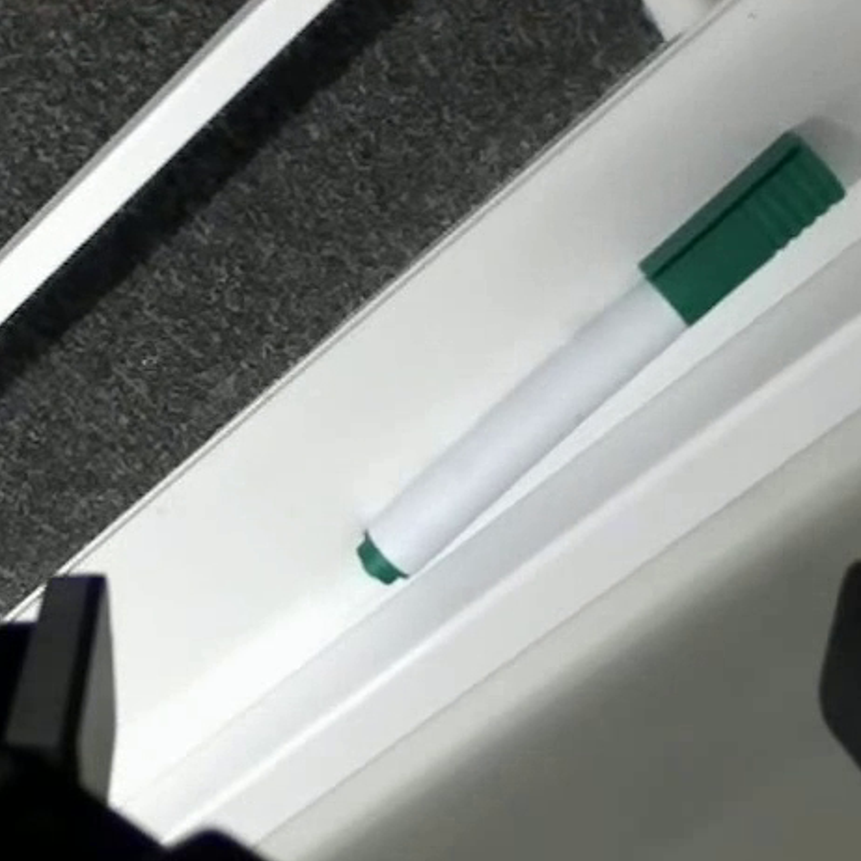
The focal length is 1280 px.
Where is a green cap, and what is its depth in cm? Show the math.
Position in the image: (757, 215)
Opposite edges: (662, 294), (821, 159)
Size in pixels = sqrt((821 - 662)^2 + (294 - 159)^2) = 209 px
Real size ≈ 4.4 cm
Depth = focal length * real size / size in pixels = 1280 * 4.4 / 209 = 26.9 cm
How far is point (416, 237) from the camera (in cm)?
100.1
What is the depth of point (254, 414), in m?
0.298
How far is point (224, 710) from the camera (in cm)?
35.1
